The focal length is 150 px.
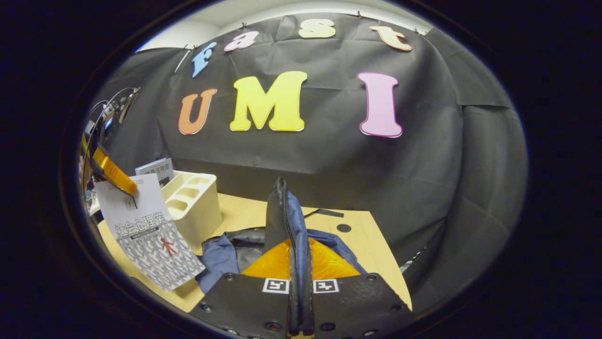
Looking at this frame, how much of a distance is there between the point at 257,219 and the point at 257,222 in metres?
0.026

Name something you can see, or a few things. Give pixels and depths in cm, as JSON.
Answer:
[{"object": "blue schoolbag", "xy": [286, 221], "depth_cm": 14.4}]

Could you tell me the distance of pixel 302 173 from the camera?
60.2cm

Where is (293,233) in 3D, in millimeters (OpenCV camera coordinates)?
(-4, 51, 134)

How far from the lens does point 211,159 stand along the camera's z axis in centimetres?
68.8

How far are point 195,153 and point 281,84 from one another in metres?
0.599

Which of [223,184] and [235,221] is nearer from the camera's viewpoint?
[235,221]

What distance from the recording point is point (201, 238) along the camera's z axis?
14.41 inches

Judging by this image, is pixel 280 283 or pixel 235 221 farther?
pixel 235 221

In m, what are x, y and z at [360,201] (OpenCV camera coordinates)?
(0.266, 0.083, 0.614)

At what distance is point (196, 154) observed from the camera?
0.704 metres

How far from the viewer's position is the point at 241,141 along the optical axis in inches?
24.66

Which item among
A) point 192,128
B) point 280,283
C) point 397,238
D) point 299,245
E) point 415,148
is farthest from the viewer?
point 192,128

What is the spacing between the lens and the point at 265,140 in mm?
600

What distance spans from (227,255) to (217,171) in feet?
1.706

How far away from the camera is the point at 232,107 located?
594 millimetres

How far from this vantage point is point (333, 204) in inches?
25.53

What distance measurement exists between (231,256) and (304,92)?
0.666 m
